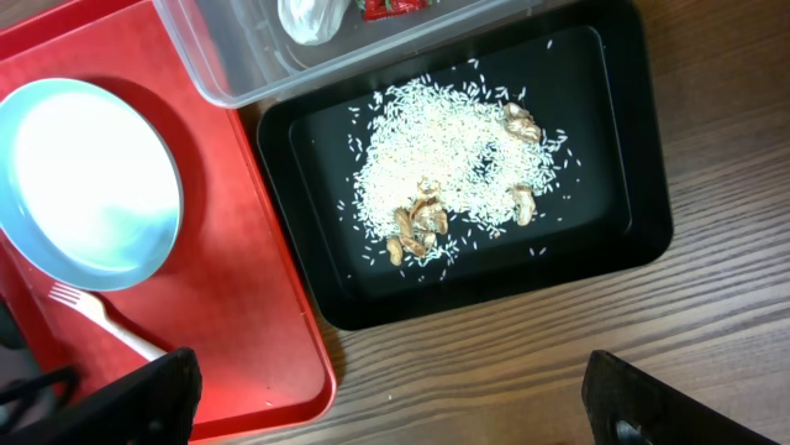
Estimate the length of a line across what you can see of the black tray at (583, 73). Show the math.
Physical span ≈ 27.8 cm
Edges: (278, 210), (656, 122)
Span in the image = √((656 - 278)² + (210 - 122)²) = 388 px
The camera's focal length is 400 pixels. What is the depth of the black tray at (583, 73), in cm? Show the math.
Distance = focal length · physical span / span in the image = 400 · 27.8 / 388 = 28.7 cm
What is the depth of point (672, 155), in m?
0.301
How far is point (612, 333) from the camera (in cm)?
34.0
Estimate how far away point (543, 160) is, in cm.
31.0
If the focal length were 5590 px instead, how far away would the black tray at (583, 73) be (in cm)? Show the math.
Distance = focal length · physical span / span in the image = 5590 · 27.8 / 388 = 400.5 cm
